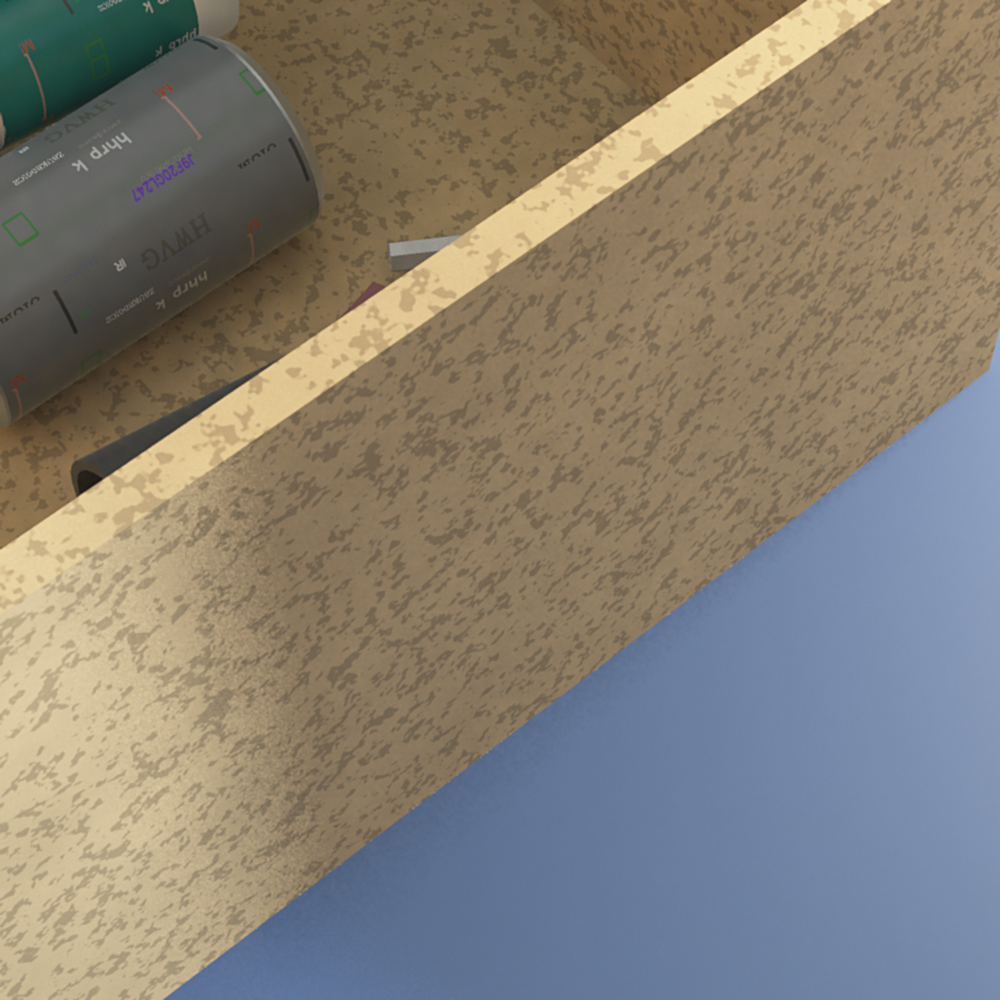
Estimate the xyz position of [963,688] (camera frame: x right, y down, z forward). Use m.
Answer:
(0.130, 0.053, 0.765)

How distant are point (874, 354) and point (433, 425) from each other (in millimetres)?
191

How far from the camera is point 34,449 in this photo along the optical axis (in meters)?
0.807

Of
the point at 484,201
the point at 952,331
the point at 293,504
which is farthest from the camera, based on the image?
the point at 484,201

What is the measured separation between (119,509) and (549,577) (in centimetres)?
18.3

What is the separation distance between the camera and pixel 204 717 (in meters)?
0.622

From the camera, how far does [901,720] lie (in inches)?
29.93

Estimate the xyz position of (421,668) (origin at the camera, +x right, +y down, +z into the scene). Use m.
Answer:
(-0.020, 0.042, 0.687)

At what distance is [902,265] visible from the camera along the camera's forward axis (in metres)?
0.718

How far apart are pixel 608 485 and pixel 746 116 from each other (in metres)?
0.122

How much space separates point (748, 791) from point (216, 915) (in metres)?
0.151

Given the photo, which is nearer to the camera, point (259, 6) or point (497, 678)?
point (497, 678)

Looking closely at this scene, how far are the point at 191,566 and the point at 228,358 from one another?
0.260 metres

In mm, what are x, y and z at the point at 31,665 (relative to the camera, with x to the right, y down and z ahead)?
(-95, 34, 553)

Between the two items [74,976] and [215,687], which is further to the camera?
[74,976]

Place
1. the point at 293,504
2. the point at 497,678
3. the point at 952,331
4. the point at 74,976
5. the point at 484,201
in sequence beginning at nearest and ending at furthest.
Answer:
the point at 293,504 → the point at 74,976 → the point at 497,678 → the point at 952,331 → the point at 484,201

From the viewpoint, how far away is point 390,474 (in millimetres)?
602

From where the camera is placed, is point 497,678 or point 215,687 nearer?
point 215,687

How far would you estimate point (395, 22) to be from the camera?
889mm

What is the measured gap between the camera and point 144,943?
68.8 cm

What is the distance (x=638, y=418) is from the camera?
671 millimetres

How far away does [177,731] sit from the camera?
61.8 centimetres

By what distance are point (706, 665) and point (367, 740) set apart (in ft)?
0.392
